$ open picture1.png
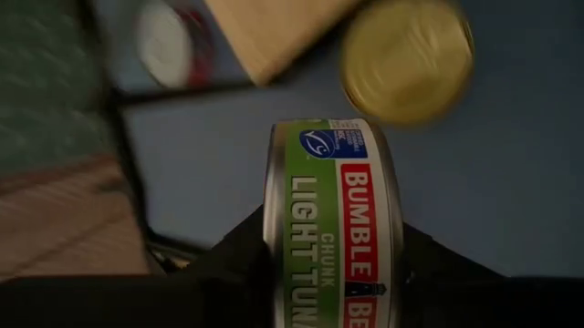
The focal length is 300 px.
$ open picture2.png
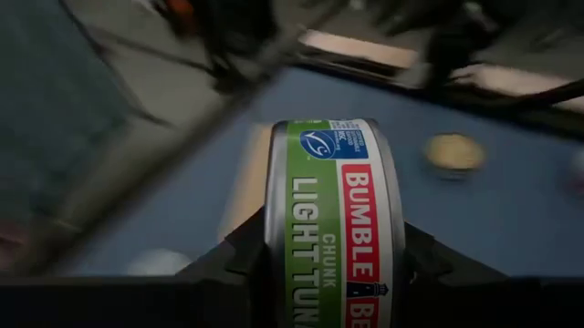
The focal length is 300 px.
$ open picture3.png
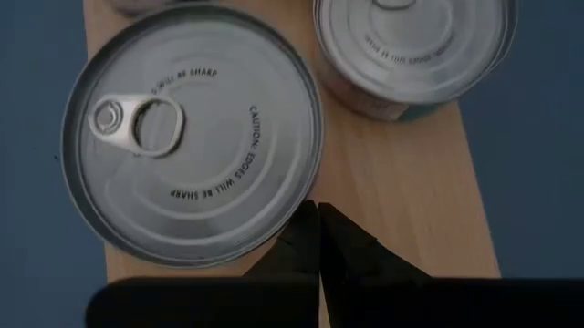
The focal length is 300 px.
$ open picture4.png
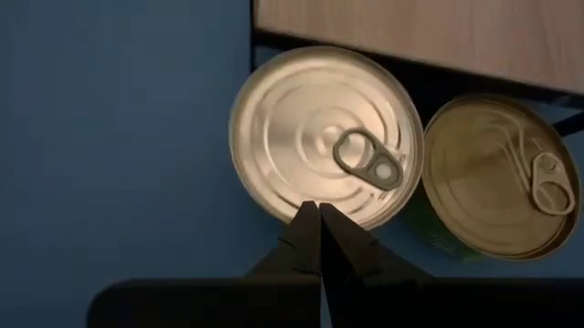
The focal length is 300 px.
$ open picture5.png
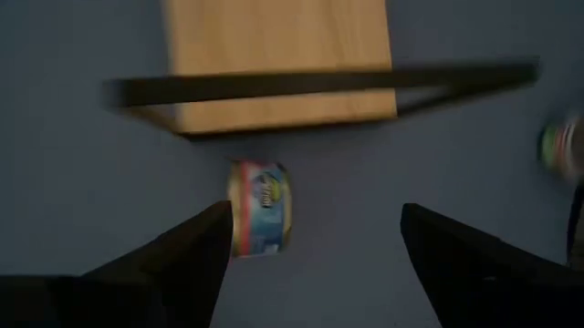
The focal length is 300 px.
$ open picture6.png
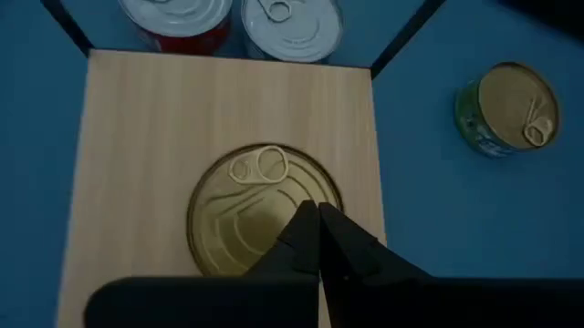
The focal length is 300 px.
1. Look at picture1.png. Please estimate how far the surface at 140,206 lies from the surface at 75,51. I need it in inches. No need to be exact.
They're about 11 inches apart.
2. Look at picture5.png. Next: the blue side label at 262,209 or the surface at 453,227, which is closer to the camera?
I'd say the surface at 453,227.
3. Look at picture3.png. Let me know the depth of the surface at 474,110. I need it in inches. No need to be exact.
That's 8 inches.
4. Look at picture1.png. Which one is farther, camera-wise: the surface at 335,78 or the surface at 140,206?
The farther one is the surface at 140,206.
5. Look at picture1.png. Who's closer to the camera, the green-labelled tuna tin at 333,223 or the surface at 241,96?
Closer: the green-labelled tuna tin at 333,223
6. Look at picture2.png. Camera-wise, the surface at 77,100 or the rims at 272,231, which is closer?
I'd say the rims at 272,231.
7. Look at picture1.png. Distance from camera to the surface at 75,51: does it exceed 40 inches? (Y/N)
N
